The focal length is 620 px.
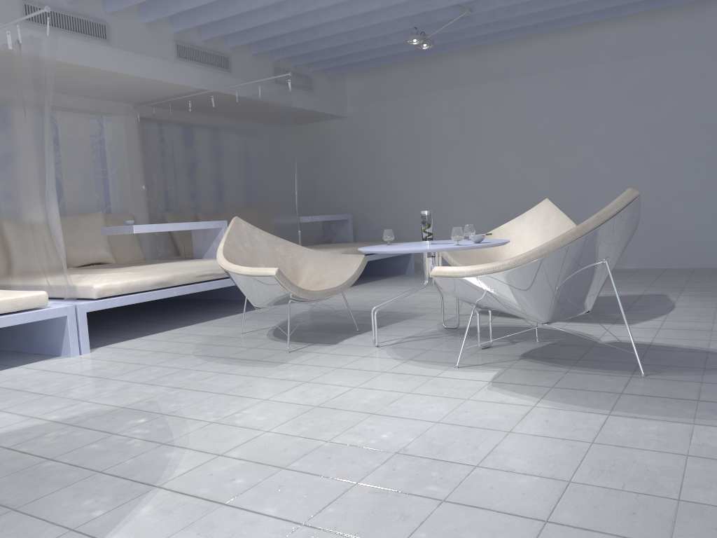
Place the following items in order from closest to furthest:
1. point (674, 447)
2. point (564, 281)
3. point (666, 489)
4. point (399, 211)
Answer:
point (666, 489) → point (674, 447) → point (564, 281) → point (399, 211)

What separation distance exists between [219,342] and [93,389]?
3.35 ft

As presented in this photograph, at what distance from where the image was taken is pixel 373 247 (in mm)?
3433

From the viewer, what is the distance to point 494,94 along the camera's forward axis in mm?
7031

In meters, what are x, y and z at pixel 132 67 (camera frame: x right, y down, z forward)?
(-1.89, -1.68, 5.20)

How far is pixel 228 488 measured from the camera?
168cm

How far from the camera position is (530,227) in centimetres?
436

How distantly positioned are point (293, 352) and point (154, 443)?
4.42 ft

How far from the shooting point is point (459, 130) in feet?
23.9

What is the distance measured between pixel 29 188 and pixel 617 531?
3.63 meters

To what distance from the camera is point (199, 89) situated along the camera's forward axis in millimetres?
5882

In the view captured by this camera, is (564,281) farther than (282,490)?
Yes

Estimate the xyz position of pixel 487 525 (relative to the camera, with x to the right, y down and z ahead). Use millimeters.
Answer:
(291, 577, 1397)

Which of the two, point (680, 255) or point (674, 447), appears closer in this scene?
point (674, 447)

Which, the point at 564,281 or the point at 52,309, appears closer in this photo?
the point at 564,281

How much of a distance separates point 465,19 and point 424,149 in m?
1.87

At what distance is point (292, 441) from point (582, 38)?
595 centimetres

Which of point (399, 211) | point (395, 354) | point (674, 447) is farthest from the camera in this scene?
point (399, 211)

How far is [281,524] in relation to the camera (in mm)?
1461

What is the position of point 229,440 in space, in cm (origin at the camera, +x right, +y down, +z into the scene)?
(-43, 57, 204)

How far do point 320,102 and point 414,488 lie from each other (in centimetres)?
649

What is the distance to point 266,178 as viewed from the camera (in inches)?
220

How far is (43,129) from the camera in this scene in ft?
11.9
